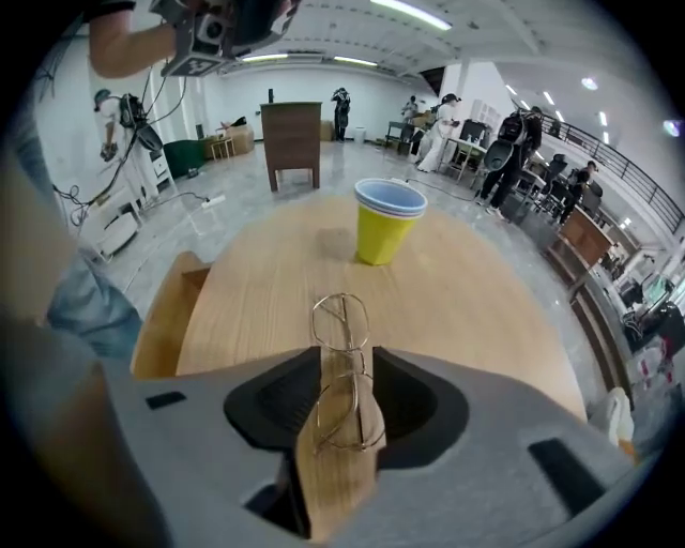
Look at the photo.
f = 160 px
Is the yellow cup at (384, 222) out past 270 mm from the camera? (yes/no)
no

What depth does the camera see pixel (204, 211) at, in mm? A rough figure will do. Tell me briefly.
The z-distance from the camera to pixel (204, 211) is 1089 mm.

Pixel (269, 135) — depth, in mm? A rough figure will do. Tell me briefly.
The depth of pixel (269, 135) is 992 mm.

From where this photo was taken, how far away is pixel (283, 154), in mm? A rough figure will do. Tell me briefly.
The camera depth at pixel (283, 154) is 1141 mm.

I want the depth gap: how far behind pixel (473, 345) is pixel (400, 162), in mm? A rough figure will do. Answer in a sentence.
The camera's distance to pixel (400, 162) is greater than its distance to pixel (473, 345) by 2814 mm.

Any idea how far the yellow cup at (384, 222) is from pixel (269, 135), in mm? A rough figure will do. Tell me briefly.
Straight-line distance, the yellow cup at (384, 222) to pixel (269, 135): 1477 mm.

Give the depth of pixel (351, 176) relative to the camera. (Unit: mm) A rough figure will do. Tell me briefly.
Pixel (351, 176) has a depth from the camera of 1846 mm.

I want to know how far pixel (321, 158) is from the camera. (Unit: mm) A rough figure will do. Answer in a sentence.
In this image, the depth of pixel (321, 158) is roughly 2414 mm.

